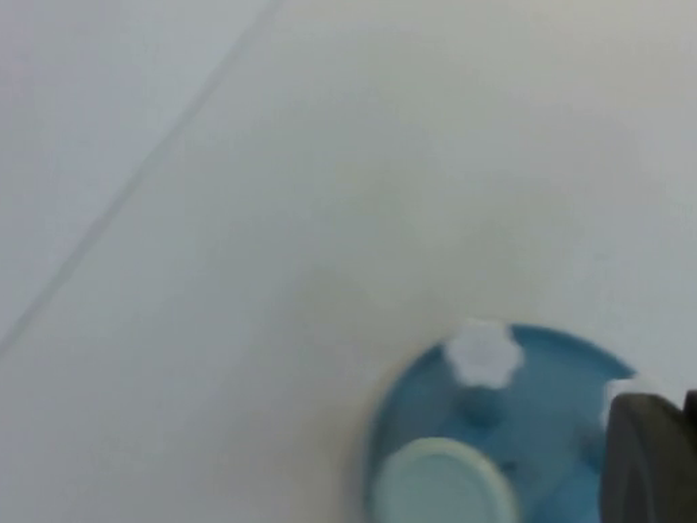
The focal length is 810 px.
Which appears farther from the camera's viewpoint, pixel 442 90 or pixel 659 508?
pixel 442 90

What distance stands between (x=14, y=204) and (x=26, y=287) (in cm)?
7.6

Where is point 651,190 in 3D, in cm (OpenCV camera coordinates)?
(20.0, -4.7, 53.8)

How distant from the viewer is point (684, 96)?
1.839 ft

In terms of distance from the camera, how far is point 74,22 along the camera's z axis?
0.466m

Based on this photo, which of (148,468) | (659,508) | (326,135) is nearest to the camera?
(659,508)

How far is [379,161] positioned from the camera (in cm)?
56.8

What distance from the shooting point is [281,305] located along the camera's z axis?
21.18 inches

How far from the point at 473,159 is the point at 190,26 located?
21.6 centimetres

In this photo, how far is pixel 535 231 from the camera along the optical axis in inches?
21.12

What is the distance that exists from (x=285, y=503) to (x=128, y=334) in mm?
153

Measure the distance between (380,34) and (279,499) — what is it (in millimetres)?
339

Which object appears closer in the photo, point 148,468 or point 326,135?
point 148,468

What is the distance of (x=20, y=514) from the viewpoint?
50.9 centimetres

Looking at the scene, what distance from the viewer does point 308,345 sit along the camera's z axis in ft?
1.725

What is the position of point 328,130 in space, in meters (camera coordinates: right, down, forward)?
(-0.014, -0.094, 0.581)

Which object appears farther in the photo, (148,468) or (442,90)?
(442,90)

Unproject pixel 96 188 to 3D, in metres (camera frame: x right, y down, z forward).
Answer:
(-0.175, -0.051, 0.567)

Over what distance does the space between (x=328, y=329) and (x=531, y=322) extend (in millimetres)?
130

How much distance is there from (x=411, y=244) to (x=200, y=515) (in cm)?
21.6

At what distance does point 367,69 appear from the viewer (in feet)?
1.957

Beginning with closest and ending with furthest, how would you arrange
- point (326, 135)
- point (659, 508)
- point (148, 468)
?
point (659, 508) < point (148, 468) < point (326, 135)

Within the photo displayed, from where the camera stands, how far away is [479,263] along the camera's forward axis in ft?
1.748
